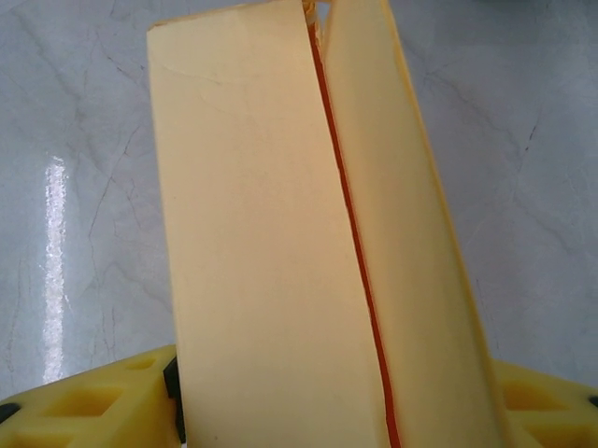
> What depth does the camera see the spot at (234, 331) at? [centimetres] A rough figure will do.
7 centimetres.
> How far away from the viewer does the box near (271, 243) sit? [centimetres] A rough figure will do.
8 centimetres.
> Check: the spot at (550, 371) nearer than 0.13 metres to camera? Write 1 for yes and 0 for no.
0
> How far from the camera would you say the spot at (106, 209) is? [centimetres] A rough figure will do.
18 centimetres.
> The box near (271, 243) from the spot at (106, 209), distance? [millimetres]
134 millimetres.
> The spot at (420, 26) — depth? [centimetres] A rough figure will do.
22 centimetres.
